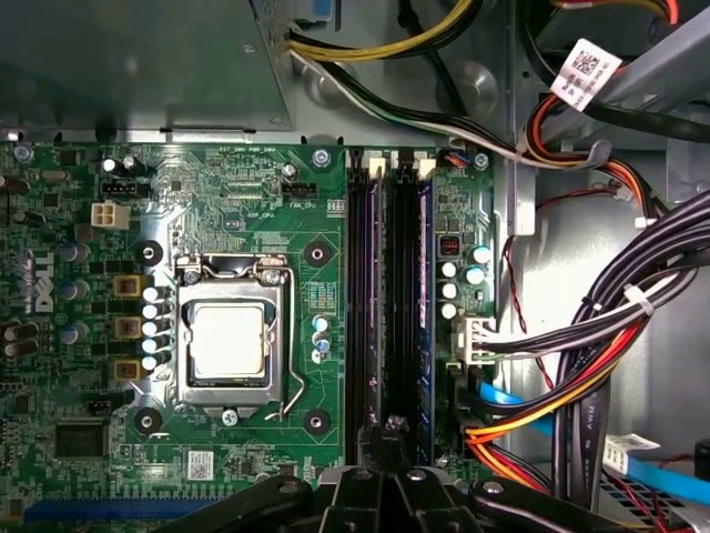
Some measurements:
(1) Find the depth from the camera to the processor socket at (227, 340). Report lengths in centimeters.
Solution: Looks like 19.2 centimeters.
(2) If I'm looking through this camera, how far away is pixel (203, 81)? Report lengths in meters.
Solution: Approximately 0.157 meters.
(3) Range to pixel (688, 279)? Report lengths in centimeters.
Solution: I'd say 14.4 centimeters.
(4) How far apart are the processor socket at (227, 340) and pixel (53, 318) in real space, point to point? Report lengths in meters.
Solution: It's about 0.080 meters.
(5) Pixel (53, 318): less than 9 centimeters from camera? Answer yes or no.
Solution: no
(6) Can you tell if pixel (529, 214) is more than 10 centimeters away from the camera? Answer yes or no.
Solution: yes
